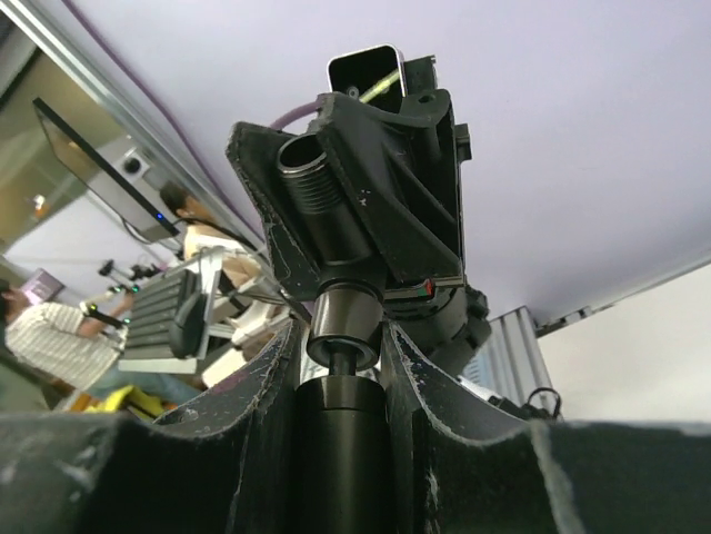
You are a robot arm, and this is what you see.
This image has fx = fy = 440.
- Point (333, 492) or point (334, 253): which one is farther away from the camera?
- point (334, 253)
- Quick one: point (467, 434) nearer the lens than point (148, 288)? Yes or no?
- yes
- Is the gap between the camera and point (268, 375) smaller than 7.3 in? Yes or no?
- yes
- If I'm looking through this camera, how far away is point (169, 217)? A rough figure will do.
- 22 in
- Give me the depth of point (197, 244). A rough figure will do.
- 28 in
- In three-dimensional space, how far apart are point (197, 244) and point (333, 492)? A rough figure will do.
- 26 in
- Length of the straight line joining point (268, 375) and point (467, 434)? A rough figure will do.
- 2 in
